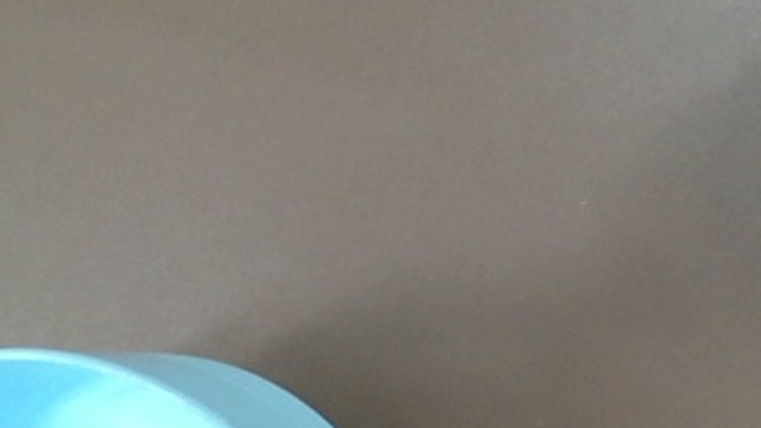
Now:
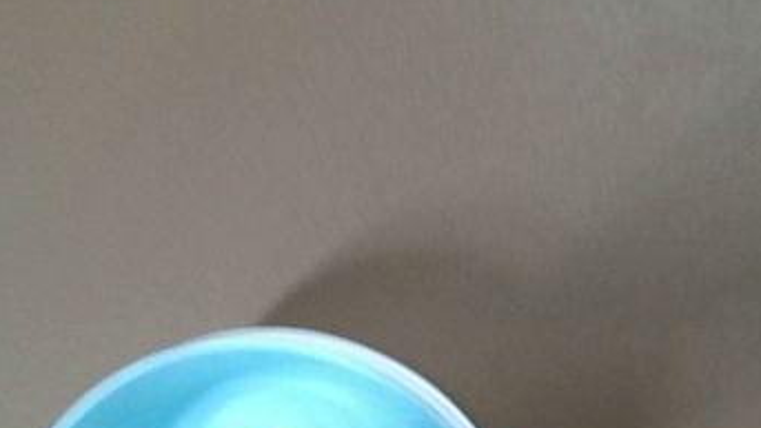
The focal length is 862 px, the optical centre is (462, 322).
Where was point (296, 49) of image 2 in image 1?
[172, 319]
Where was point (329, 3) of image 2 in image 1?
[193, 301]
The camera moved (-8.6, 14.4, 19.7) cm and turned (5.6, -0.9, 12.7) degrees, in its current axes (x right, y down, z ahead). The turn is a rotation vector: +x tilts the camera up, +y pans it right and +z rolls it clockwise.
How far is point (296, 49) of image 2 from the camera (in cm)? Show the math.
Same point in image 1: (172, 319)
Lens distortion: small
With the camera's turn undone = (172, 319) rotated by (-5.6, 0.9, -12.7) degrees = (200, 465)
Shift in y = 465 - 49 = 416 px
Pixels from centre = 465 - 322 = 143 px
Depth = (focal length * move down - pixels from centre * move ahead) / shift = (862 * 14.4 - 143 * 19.7) / 416 = (12412.8 - 2817.1) / 416 = 9595.7 / 416 = 23.1 cm
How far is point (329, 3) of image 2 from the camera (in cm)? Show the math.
Same point in image 1: (193, 301)
Lens distortion: small
With the camera's turn undone = (193, 301) rotated by (-5.6, 0.9, -12.7) degrees = (217, 443)
Shift in y = 443 - 3 = 440 px
Pixels from centre = 443 - 322 = 121 px
Depth = (focal length * move down - pixels from centre * move ahead) / shift = (862 * 14.4 - 121 * 19.7) / 440 = (12412.8 - 2383.7) / 440 = 10029.1 / 440 = 22.8 cm
